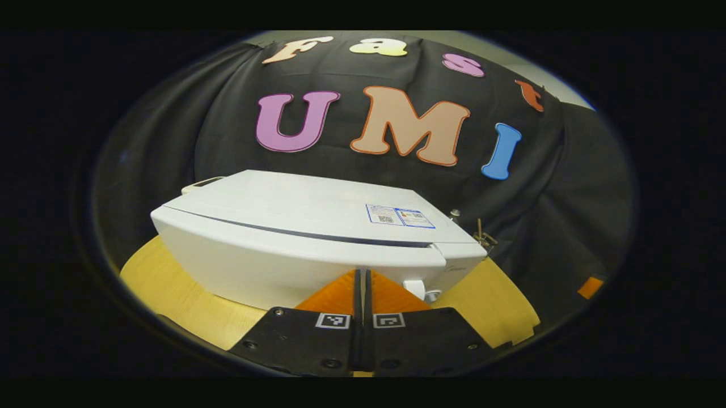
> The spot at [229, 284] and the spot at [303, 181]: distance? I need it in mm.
Straight line: 222mm.
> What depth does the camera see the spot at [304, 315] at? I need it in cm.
It's about 7.3cm away.
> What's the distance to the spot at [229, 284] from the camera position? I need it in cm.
That's 15.4cm.
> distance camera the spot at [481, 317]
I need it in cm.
28.0cm from the camera.
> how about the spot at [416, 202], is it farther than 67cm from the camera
no
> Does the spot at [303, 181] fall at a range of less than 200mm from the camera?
no
